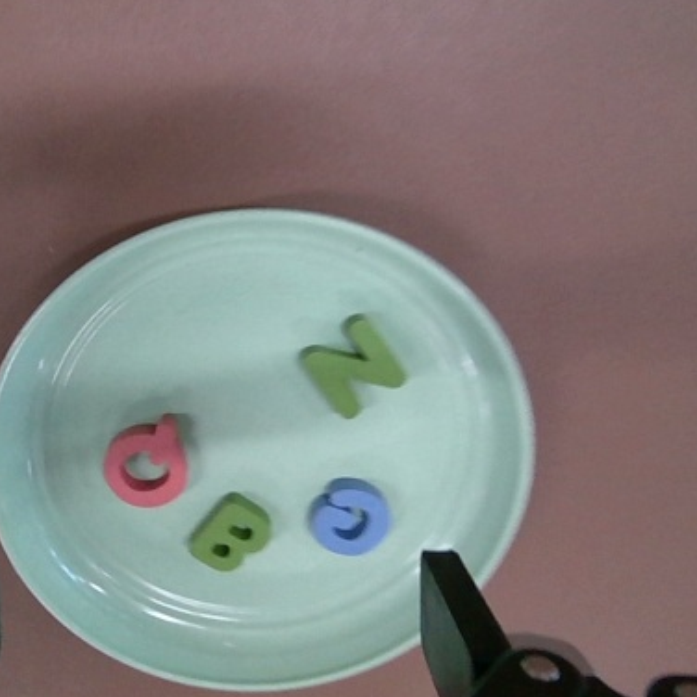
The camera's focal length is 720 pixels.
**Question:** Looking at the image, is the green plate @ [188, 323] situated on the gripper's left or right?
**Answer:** left

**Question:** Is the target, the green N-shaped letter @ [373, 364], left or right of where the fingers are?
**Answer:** right

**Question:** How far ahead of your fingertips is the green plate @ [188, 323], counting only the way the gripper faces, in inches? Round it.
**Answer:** about 4 inches

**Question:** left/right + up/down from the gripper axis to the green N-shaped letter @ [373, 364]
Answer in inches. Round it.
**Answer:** right by 2 inches, up by 1 inch

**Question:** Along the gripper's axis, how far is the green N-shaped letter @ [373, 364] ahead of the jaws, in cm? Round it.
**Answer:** about 10 centimeters

